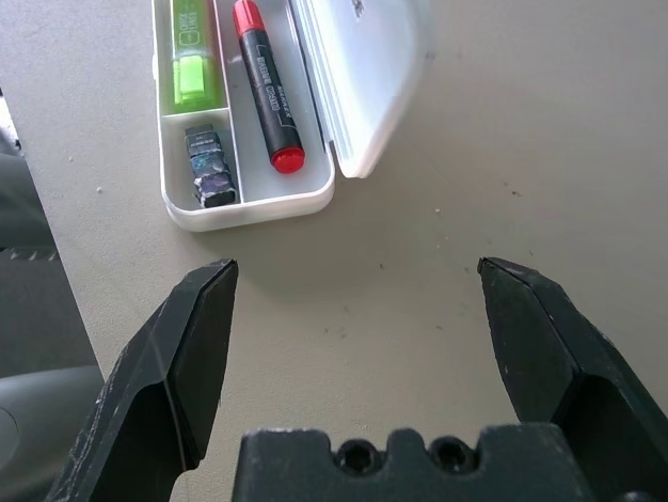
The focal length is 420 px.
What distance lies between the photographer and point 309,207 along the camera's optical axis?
217 millimetres

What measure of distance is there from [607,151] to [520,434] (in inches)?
9.44

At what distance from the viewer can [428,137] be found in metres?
0.246

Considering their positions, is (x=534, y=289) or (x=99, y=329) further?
(x=99, y=329)

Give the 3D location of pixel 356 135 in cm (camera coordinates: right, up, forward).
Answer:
(1.1, 5.6, 20.5)

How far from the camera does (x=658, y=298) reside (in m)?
0.208

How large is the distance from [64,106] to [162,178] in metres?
0.096

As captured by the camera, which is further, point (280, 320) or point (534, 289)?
point (280, 320)

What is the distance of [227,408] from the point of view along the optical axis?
180 millimetres

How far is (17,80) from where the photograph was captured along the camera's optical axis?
0.806 ft

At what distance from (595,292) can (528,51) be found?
0.536 feet

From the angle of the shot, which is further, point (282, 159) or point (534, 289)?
point (282, 159)

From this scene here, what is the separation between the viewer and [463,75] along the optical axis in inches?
10.45

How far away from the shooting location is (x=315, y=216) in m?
0.222

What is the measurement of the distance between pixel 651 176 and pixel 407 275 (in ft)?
0.507

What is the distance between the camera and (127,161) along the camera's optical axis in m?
0.229

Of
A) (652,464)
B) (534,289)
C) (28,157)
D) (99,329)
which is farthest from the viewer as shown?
(28,157)

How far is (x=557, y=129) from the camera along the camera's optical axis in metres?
0.249

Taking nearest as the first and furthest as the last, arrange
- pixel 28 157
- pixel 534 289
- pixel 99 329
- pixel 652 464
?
pixel 652 464 < pixel 534 289 < pixel 99 329 < pixel 28 157

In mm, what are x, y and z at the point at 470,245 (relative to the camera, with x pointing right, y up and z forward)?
(70, 3, 218)

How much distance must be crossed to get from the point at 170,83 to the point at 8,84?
99mm

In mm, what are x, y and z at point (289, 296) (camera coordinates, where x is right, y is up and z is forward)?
(-21, -22, 203)

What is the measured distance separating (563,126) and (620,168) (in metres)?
0.039
